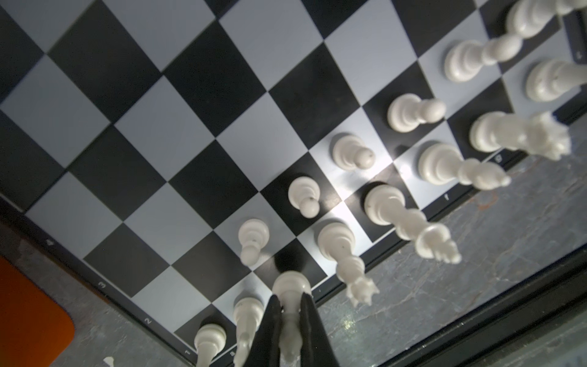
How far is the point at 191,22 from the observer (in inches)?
3.30

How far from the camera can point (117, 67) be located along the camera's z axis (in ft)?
0.282

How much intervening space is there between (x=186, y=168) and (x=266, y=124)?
4.3cm

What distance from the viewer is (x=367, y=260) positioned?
120mm

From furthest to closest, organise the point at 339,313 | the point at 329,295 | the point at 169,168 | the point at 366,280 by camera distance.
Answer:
the point at 339,313 → the point at 329,295 → the point at 169,168 → the point at 366,280

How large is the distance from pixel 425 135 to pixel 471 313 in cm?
15.0

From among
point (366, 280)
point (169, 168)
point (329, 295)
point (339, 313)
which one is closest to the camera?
point (366, 280)

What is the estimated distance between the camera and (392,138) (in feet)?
0.335

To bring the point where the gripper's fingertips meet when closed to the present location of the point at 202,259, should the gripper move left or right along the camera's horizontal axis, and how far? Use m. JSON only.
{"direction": "left", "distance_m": 0.047}

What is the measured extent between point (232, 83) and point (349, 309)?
0.157 meters

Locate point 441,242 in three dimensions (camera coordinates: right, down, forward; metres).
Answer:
(0.051, 0.018, 0.071)

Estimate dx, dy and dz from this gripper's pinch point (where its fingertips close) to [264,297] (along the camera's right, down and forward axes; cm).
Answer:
(-1.5, 1.0, 2.7)

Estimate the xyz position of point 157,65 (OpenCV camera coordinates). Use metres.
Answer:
(-0.057, -0.048, 0.087)

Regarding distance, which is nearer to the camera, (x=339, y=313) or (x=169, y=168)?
(x=169, y=168)

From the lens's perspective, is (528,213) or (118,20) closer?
(118,20)

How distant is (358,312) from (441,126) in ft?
0.421

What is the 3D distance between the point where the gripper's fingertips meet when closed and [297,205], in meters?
0.043

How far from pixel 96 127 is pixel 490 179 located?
0.164 m

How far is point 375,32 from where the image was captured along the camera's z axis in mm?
90

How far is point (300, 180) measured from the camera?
0.328 ft

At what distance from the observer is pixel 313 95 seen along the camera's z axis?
0.309 ft

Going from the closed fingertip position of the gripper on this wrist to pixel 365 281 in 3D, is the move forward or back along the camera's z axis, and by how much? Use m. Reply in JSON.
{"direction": "back", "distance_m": 0.017}

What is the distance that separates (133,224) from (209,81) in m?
0.077

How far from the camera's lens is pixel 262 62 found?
89mm

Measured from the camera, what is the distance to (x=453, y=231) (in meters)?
0.140

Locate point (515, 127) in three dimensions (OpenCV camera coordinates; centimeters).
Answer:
(9.6, -2.4, 8.8)
